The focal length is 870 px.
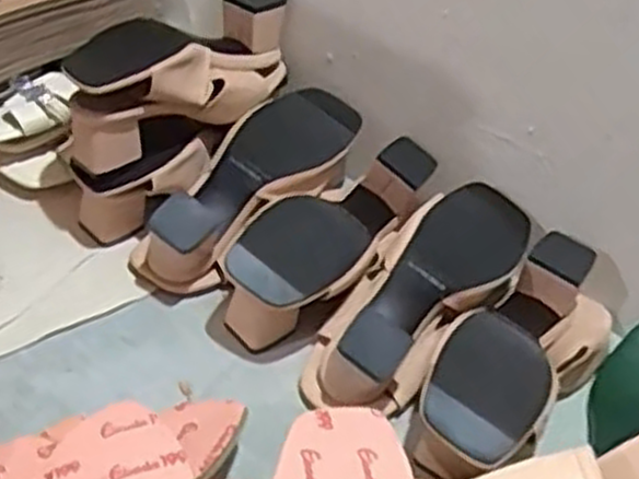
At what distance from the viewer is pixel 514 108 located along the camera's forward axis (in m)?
0.755

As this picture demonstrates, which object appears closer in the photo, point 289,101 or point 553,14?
point 553,14

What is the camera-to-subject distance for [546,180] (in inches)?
30.34

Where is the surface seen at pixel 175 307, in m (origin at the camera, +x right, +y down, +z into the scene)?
(-0.126, 0.059, 0.759)

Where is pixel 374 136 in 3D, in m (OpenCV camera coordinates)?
(0.051, -0.099, 0.832)

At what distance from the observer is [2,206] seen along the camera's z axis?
82.2cm

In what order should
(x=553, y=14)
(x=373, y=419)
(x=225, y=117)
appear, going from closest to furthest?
(x=373, y=419) < (x=553, y=14) < (x=225, y=117)

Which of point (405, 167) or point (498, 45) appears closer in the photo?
point (498, 45)

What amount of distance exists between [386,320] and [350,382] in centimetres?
5.9

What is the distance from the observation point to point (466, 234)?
0.729 m

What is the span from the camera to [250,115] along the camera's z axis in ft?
2.625

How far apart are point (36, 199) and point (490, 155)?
0.426m

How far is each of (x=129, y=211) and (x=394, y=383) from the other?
0.287 m

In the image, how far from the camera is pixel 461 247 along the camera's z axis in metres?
0.727

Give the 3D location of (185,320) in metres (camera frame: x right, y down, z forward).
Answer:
(-0.116, 0.070, 0.750)

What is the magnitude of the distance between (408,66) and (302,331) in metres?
0.262

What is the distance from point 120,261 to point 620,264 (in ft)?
1.433

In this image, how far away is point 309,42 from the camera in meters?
0.836

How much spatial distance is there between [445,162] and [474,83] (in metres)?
0.080

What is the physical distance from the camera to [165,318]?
2.464 ft

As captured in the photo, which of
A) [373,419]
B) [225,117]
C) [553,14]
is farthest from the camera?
[225,117]

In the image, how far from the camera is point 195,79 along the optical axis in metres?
0.728

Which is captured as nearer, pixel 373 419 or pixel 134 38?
pixel 373 419
